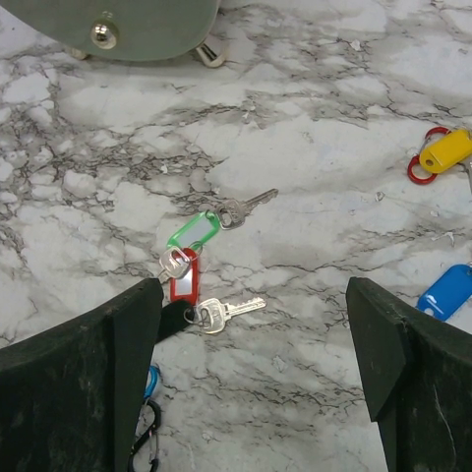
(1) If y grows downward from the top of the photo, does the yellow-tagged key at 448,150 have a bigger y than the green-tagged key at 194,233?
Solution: No.
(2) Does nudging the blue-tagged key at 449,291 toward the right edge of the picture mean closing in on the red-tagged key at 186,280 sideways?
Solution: No.
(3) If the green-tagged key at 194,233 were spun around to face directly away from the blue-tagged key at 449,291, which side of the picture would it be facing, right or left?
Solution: Left.
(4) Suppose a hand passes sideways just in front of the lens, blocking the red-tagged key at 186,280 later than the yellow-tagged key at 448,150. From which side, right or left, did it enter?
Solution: Right.
